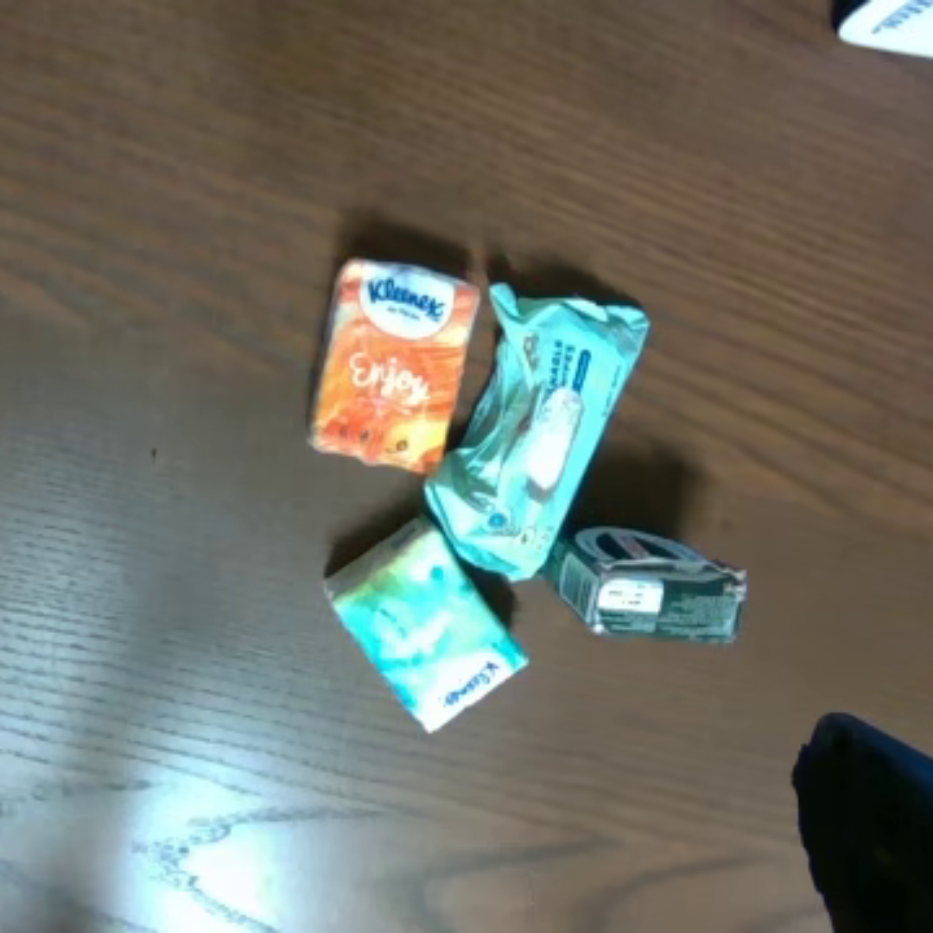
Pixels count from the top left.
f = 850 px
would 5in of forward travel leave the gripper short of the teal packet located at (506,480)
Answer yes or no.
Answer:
yes
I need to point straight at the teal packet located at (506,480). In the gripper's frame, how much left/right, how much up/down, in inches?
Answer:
It's 2in to the right and 3in down.
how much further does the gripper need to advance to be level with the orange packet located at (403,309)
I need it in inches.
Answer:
Approx. 9in.
